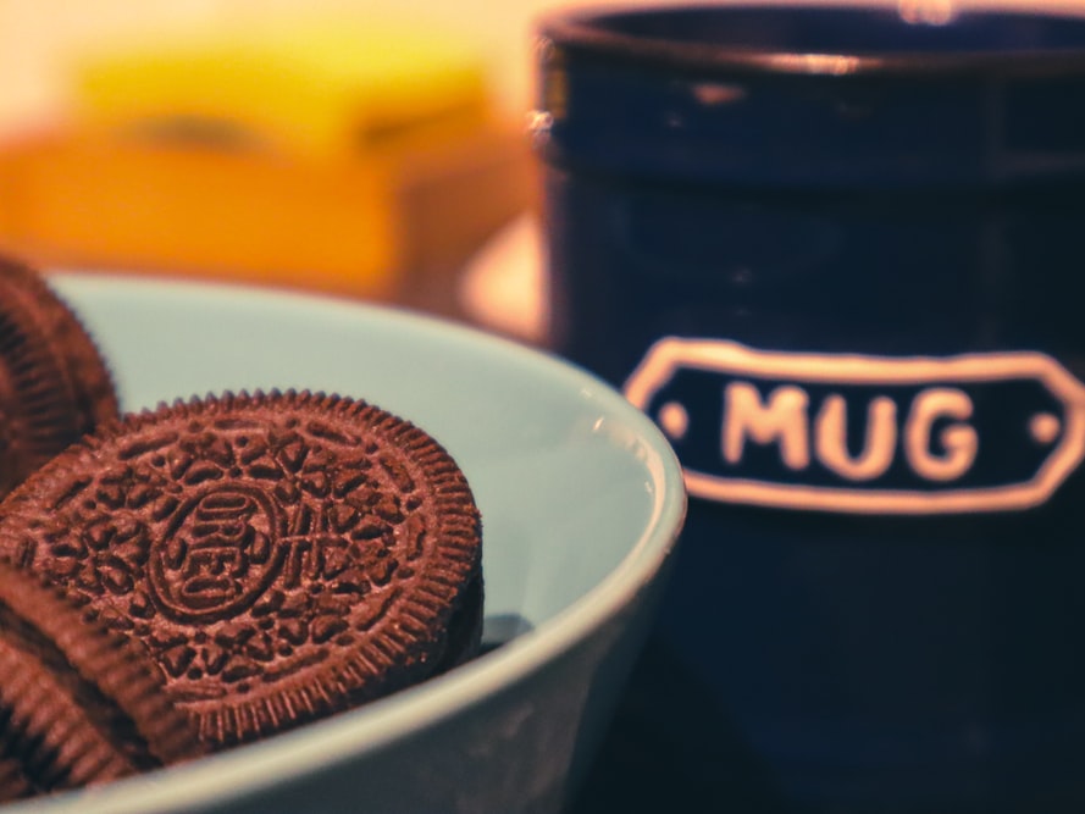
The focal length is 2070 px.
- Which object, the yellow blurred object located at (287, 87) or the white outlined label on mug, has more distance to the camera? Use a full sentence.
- Checking the yellow blurred object located at (287, 87) against the white outlined label on mug, the farther from the camera turns out to be the yellow blurred object.
